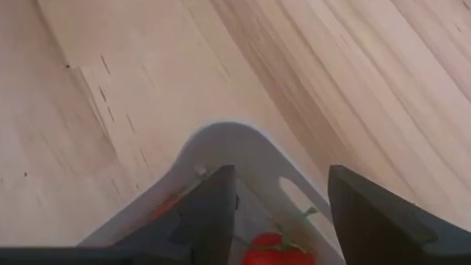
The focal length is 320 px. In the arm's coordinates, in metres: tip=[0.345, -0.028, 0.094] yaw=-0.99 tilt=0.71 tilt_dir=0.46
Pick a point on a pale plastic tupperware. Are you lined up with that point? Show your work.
Pale plastic tupperware: at (229, 142)
Spot straight below the gripper: (257, 201)
Error right in the image ≈ -0.020 m
Error up in the image ≈ 0.020 m
Image right, in the arm's axes = (cos(yaw), sin(yaw)) = (cos(-0.99), sin(-0.99)) = (0.549, -0.836)
Image up, in the arm's axes = (-sin(yaw), cos(yaw)) = (0.836, 0.549)
Move = error right * image right + error up * image up = -0.020 * (0.549, -0.836) + 0.020 * (0.836, 0.549) = (0.006, 0.028) m
New position = tip + move = (0.345, -0.028) + (0.006, 0.028) = (0.351, 0.000) m
Distance to move = sqrt(0.006^2 + 0.028^2) = 0.029 m
Lined up (within 0.02 m)? 0.029 >= 0.02, so no
